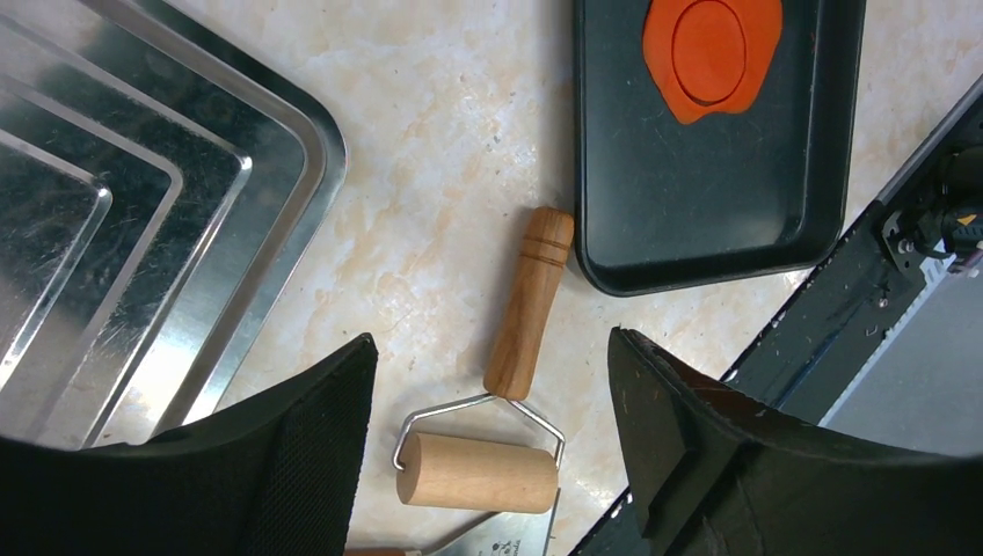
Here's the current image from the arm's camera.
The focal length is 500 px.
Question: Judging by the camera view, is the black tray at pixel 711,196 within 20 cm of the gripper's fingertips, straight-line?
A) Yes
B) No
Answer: B

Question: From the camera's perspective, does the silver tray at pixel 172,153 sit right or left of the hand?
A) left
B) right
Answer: A

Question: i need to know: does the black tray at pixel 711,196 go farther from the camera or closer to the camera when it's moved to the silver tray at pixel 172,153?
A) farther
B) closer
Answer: B

